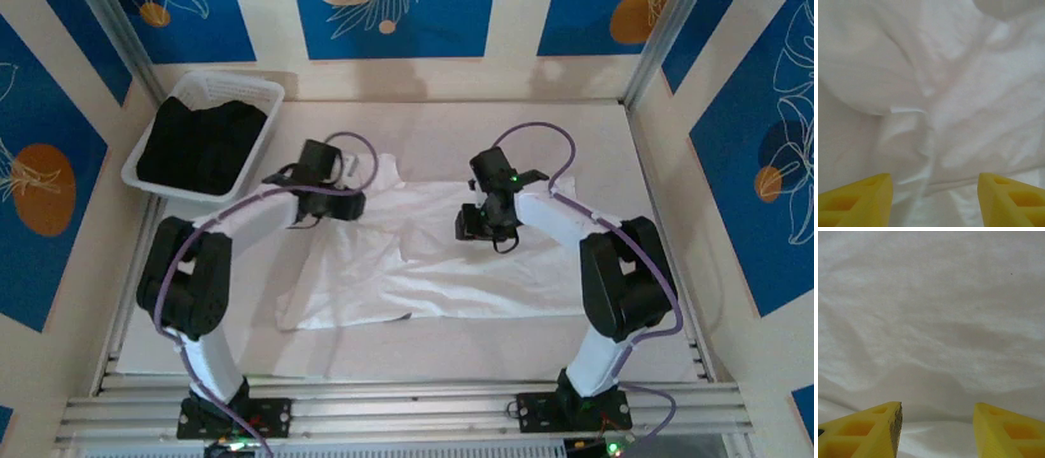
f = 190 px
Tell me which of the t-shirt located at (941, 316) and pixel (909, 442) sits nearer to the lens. The t-shirt located at (941, 316)
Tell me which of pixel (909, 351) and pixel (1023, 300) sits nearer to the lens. Pixel (1023, 300)
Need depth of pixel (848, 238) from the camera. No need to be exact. ~13 centimetres
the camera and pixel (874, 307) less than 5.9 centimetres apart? No
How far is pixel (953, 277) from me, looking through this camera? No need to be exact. ~12 centimetres
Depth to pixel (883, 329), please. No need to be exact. ~14 centimetres
